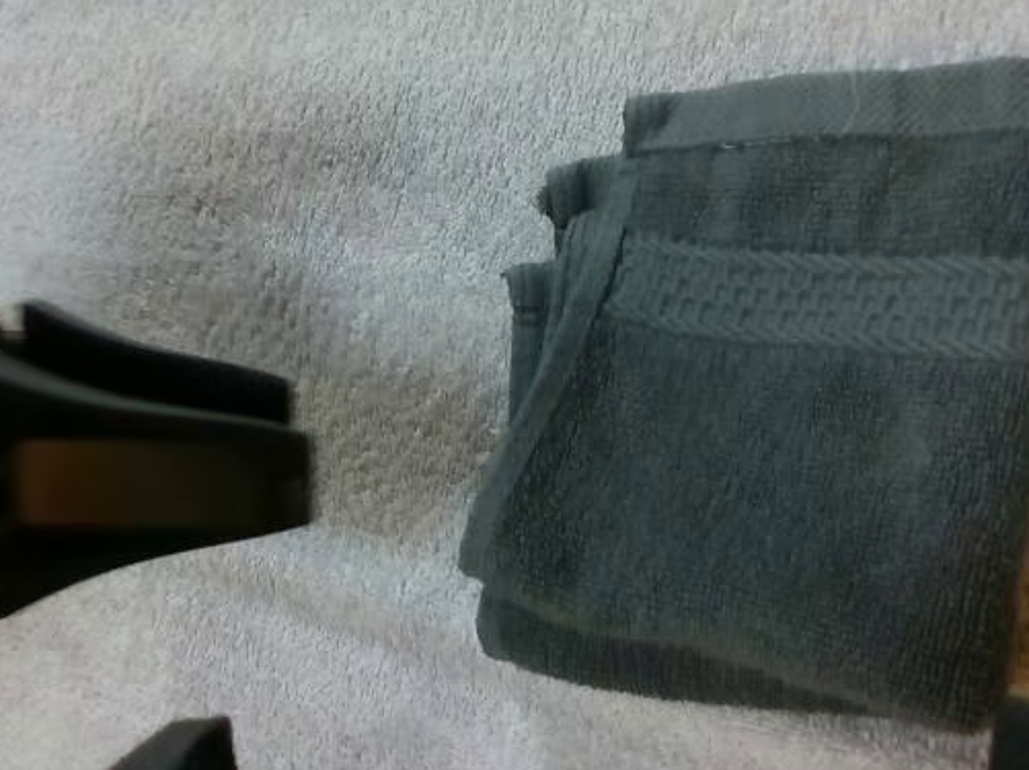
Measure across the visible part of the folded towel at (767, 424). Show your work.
Real span ≈ 17.2 cm
Endpoints: (723, 702), (824, 74)
Span in pixels = sqrt((824 - 723)^2 + (702 - 74)^2) = 636 px
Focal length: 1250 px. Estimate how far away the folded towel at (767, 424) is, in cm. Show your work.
Distance from the camera = focal length * real span / span in pixels = 1250 * 17.2 / 636 = 33.8 cm
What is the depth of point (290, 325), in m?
0.44
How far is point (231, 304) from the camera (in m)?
0.45
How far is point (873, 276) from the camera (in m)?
0.32
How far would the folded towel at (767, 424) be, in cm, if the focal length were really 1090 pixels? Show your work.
Distance from the camera = focal length * real span / span in pixels = 1090 * 17.2 / 636 = 29.5 cm
